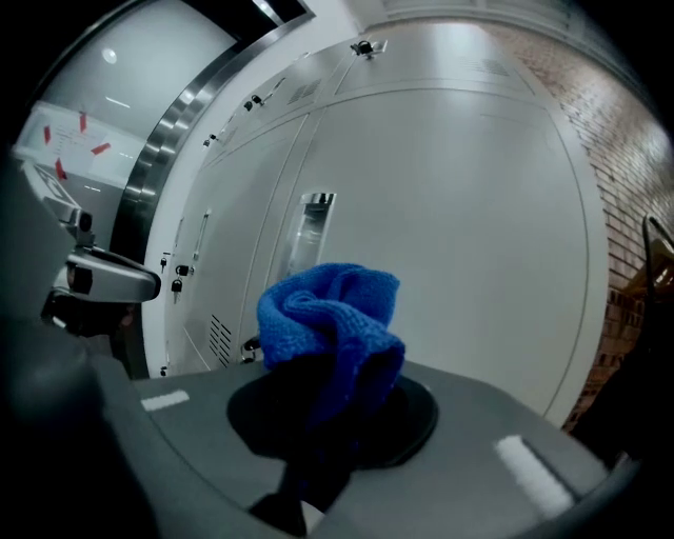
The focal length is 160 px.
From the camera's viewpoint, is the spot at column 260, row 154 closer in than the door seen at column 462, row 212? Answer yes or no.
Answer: no
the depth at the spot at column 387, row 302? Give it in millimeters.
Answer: 88
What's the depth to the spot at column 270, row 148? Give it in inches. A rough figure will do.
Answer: 8
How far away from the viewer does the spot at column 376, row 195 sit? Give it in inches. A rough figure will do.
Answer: 4
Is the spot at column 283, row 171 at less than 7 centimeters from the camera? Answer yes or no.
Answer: no
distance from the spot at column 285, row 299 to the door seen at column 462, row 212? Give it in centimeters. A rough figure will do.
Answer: 12
